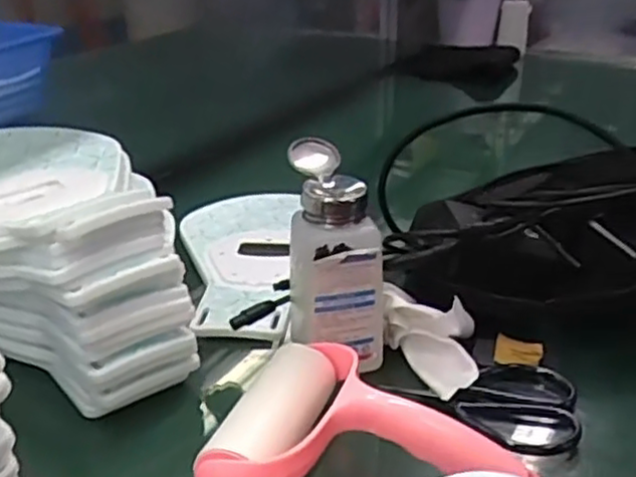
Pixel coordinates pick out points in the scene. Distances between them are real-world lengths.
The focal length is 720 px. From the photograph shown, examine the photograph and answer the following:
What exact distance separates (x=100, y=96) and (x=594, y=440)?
144.6 centimetres

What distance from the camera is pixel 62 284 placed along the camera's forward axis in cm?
40.0

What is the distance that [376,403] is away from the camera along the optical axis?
373 mm

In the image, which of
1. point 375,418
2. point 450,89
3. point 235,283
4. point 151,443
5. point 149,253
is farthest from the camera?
point 450,89

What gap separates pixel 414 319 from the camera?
18.88 inches

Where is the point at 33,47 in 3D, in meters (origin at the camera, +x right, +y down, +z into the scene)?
(-0.374, -0.251, 0.965)

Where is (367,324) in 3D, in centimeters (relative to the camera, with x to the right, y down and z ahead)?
(3.2, 5.5, 46.2)

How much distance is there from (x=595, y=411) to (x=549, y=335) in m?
0.08

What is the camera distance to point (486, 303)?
49.9 centimetres

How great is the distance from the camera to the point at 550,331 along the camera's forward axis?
514 mm

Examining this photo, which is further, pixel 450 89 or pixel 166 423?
pixel 450 89

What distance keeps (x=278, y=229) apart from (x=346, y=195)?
9.82 inches

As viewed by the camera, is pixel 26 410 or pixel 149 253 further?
pixel 26 410

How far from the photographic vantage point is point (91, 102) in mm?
1652

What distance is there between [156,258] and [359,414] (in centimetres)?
15.0

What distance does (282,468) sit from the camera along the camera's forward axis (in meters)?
0.35

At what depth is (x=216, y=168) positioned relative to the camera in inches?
66.17

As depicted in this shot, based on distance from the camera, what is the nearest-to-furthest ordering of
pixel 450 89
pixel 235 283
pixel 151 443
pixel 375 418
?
1. pixel 375 418
2. pixel 151 443
3. pixel 235 283
4. pixel 450 89

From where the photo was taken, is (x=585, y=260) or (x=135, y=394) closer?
(x=135, y=394)

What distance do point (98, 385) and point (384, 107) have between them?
0.92 meters

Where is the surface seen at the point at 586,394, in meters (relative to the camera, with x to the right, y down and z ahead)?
(0.173, 0.100, 0.462)

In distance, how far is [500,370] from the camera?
1.548 ft

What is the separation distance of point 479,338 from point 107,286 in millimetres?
258
